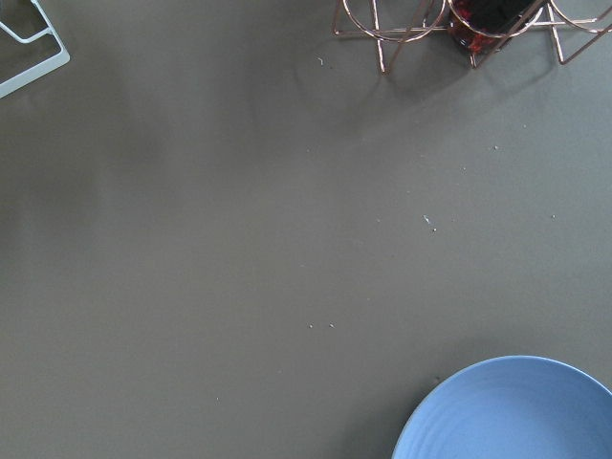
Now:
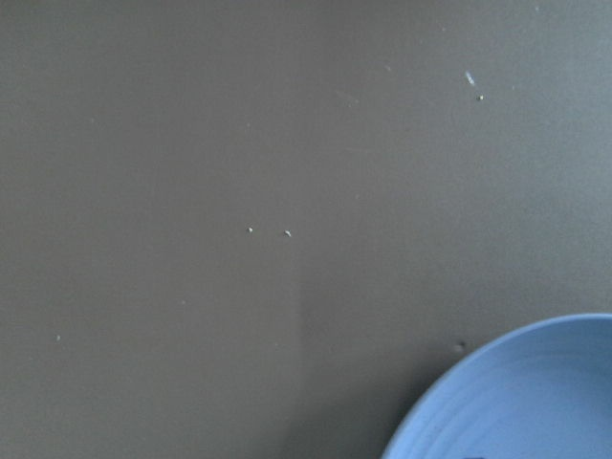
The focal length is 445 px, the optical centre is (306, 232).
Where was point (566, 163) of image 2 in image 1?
[491, 262]
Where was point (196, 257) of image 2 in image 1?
[283, 344]
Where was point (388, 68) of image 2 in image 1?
[378, 221]
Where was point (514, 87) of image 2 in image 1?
[455, 221]
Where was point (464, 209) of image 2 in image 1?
[431, 299]
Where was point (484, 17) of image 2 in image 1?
[432, 181]
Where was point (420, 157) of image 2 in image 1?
[402, 271]
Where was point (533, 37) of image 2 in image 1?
[464, 188]
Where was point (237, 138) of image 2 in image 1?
[298, 275]
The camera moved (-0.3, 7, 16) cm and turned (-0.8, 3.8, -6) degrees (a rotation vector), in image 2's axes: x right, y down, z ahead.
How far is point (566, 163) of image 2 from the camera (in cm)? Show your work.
Same point in image 1: (491, 262)
Lens distortion: small
Corrected for the turn = (491, 262) rotated by (0.8, -3.8, 6) degrees = (453, 272)
Shift in x = 453 - 566 = -113 px
Pixels from centre = 453 - 306 = 147 px
Depth = (focal length * move right - pixels from centre * move ahead) / shift = (445 * (-0.3) - 147 * 16) / (-113) = (-133.5 - 2352) / (-113) = -2485.5 / (-113) = 22.0 cm
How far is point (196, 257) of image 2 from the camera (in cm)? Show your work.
Same point in image 1: (283, 344)
Lens distortion: small
Corrected for the turn = (283, 344) rotated by (0.8, -3.8, 6) degrees = (242, 334)
Shift in y = 334 - 257 = 77 px
Pixels from centre = 334 - 232 = 102 px
Depth = (focal length * move down - pixels from centre * move ahead) / shift = (445 * 7 - 102 * 16) / 77 = (3115 - 1632) / 77 = 1483 / 77 = 19.3 cm
